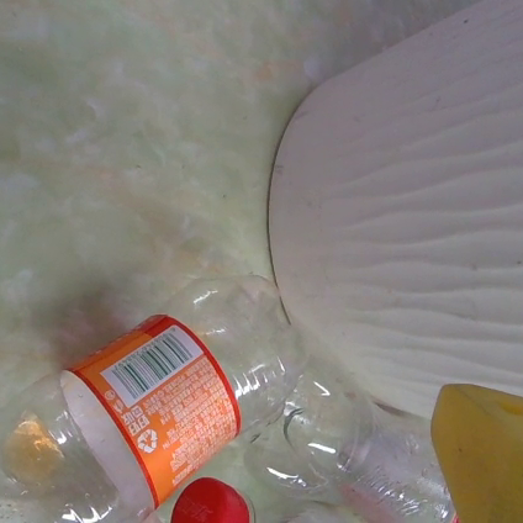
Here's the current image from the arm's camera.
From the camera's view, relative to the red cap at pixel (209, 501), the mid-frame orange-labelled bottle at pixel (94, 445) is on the left.
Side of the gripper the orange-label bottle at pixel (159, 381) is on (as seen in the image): left
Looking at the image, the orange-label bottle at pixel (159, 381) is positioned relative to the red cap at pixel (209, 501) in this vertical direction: up.
